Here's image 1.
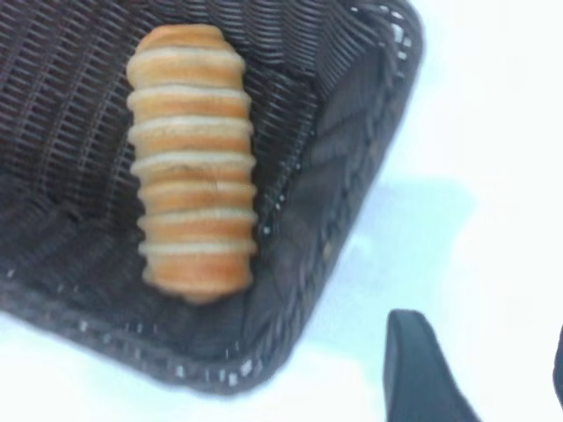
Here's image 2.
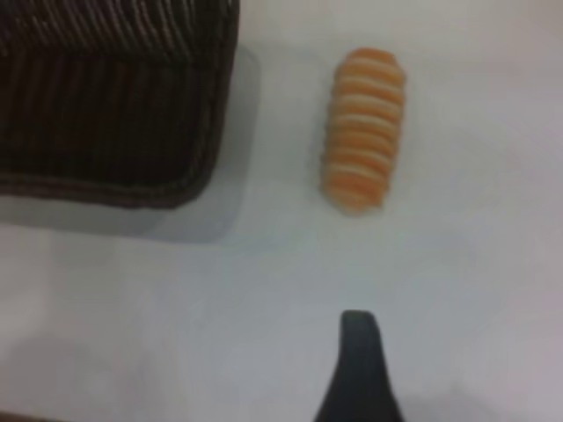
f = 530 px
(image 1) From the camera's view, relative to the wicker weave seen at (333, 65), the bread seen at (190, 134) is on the left.
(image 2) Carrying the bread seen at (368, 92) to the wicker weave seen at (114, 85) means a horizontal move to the left in the frame.
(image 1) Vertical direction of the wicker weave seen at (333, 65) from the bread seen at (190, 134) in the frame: up
